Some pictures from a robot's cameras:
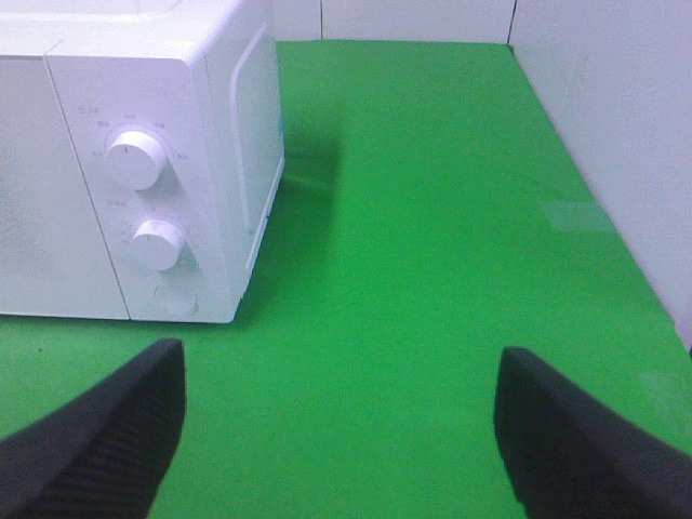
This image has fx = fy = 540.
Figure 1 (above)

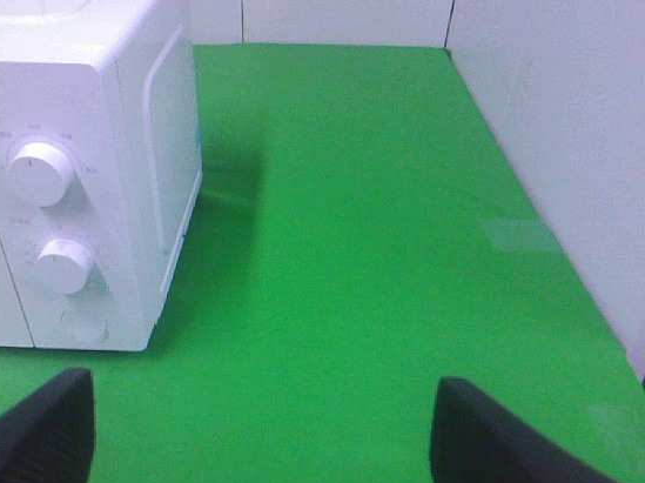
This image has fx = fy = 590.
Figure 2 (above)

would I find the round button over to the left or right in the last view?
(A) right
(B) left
B
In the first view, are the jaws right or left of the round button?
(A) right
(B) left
A
